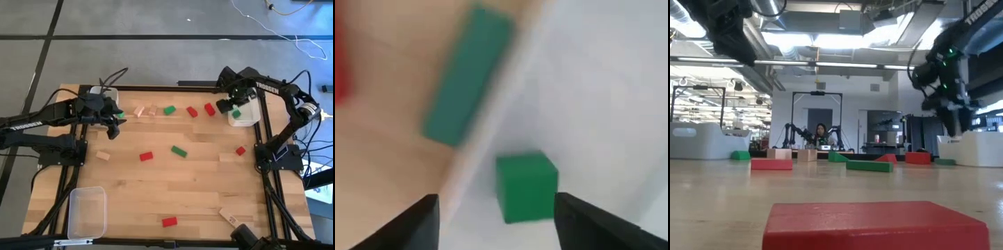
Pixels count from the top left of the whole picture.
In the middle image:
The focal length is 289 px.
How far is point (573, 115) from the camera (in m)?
0.176
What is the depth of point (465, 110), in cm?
16.6
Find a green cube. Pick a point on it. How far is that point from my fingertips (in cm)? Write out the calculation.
Where the fingertips would meet: at (494, 208), depth ≈ 10.9 cm
Green cube: at (527, 185), depth ≈ 16.1 cm
Ahead = object depth - fingertip depth = 16.1 - 10.9 = 5.2 cm
Right of the fingertips ≈ 2.3 cm
Down from the fingertips ≈ -0.4 cm
Distance = √(ahead² + right² + down²) = √(5.2² + 2.3² + (-0.4)²) = 5.7 cm
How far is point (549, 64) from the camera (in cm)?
16.4
